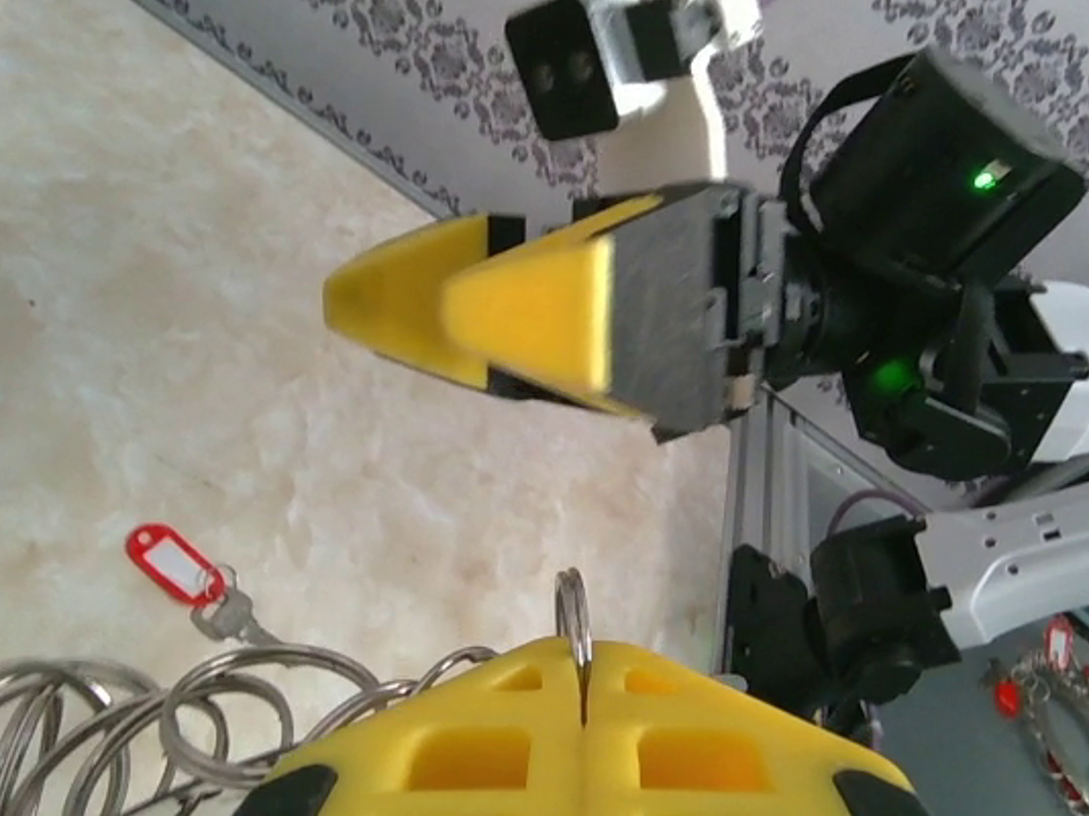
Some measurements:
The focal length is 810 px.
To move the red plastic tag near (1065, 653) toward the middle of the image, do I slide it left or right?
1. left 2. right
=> 1
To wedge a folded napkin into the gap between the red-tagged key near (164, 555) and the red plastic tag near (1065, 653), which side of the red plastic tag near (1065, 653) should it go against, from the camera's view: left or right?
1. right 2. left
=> 2
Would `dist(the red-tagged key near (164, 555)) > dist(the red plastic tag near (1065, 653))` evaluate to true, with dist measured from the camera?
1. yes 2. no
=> 2
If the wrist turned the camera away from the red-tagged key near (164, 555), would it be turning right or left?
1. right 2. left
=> 1
